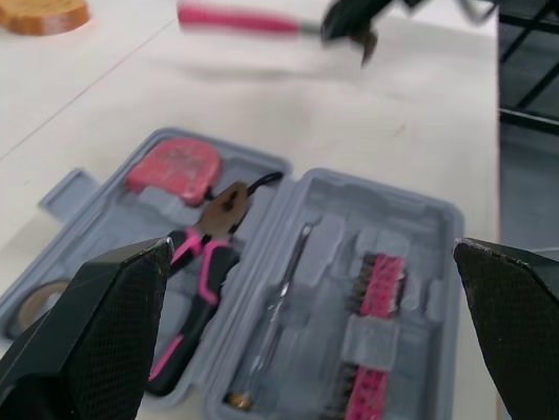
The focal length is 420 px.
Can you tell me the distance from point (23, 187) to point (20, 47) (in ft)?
0.782

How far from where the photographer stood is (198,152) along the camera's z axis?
1.051 ft

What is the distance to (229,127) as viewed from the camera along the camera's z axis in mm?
374

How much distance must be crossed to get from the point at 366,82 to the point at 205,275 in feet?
0.957

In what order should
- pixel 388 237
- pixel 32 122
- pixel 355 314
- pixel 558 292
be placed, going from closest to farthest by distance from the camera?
pixel 558 292
pixel 355 314
pixel 388 237
pixel 32 122

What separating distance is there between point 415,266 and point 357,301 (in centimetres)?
5.0

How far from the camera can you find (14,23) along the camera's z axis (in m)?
0.461

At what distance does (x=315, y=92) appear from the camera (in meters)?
0.423

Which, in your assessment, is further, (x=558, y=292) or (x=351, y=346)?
(x=351, y=346)

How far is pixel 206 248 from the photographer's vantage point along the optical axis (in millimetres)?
264

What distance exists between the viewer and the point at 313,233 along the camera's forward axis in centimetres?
28.0

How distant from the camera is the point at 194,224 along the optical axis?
28.0 cm

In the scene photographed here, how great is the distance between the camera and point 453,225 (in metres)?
0.291

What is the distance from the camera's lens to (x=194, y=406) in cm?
20.8

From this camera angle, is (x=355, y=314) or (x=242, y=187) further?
(x=242, y=187)

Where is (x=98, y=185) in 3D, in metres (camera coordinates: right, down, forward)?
(-0.127, -0.017, 0.290)

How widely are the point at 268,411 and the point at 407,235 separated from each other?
15.1 centimetres

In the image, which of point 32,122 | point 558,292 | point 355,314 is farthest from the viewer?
point 32,122

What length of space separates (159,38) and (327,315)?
396 mm

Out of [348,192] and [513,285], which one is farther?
[348,192]

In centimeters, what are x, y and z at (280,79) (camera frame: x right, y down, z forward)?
(0.1, -13.5, 43.4)

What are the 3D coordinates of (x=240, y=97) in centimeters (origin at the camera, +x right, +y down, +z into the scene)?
(-3.9, -11.0, 41.0)
